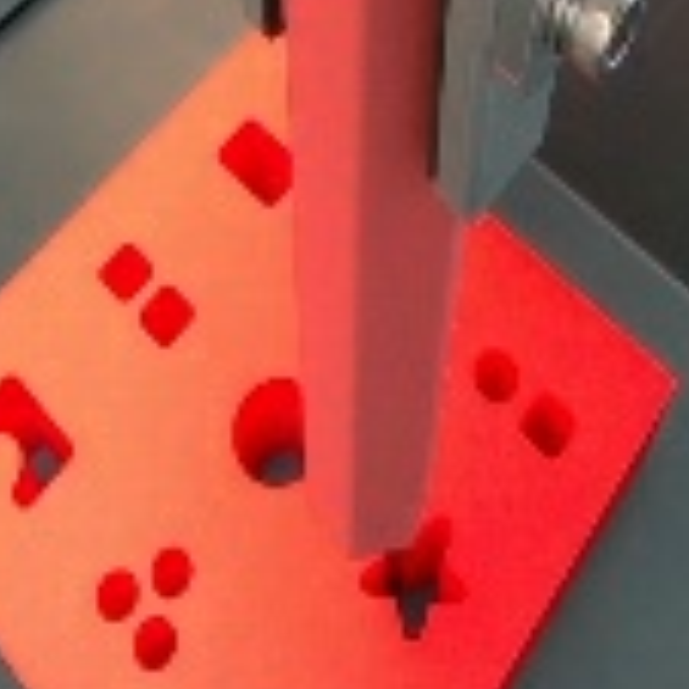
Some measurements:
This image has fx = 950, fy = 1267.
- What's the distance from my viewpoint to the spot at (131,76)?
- 20.0 inches.
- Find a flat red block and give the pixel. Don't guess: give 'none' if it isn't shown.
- (582,460)
